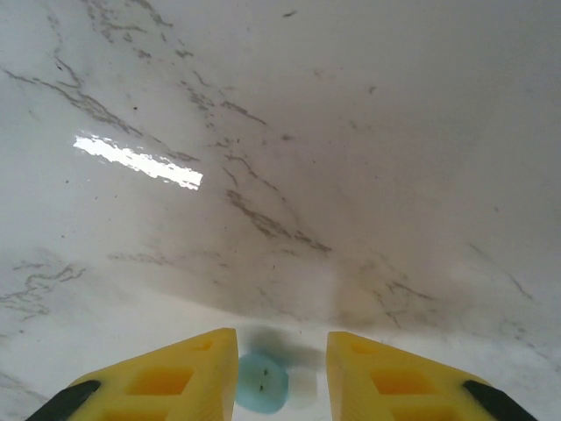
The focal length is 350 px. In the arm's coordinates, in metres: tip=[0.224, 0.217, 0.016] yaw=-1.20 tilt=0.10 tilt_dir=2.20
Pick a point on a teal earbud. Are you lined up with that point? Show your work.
Teal earbud: pixel (261, 382)
Spot straight below the gripper: (285, 319)
Offset right in the image ≈ -0.005 m
Offset up in the image ≈ -0.008 m
Image right, in the arm's axes = (cos(yaw), sin(yaw)) = (cos(-1.20), sin(-1.20)) = (0.362, -0.932)
Image up, in the arm's axes = (-sin(yaw), cos(yaw)) = (0.932, 0.362)
Move = offset right · image right + offset up · image up = -0.005 · (0.362, -0.932) + (-0.008) · (0.932, 0.362) = (-0.009, 0.002) m
Goal = tip + move = (0.224, 0.217) + (-0.009, 0.002) = (0.215, 0.219) m
Length of the move = √((-0.009)² + 0.002²) = 0.009 m
Lined up (within 0.02 m)? 0.009 < 0.02, so yes
